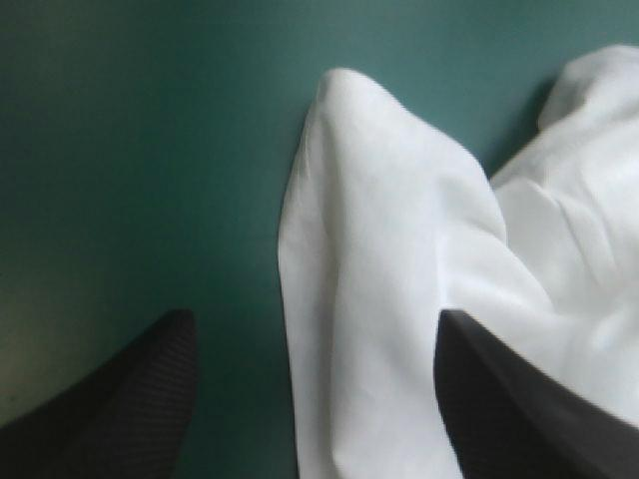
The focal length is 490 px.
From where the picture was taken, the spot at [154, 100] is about nineteen centimetres away.
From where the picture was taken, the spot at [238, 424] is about eighteen centimetres away.
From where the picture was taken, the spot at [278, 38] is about twenty centimetres away.
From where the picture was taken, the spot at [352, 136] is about sixteen centimetres away.
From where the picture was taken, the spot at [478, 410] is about nine centimetres away.
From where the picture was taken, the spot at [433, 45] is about twenty-one centimetres away.
